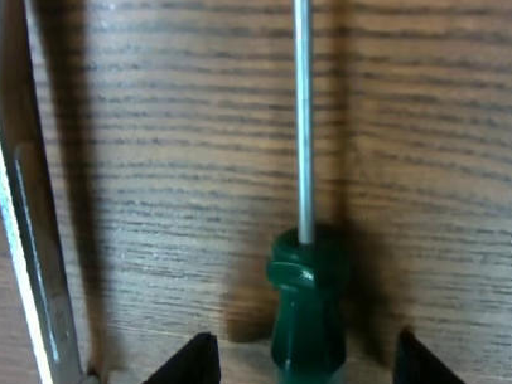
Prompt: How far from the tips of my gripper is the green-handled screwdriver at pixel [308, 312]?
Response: 2.1 cm.

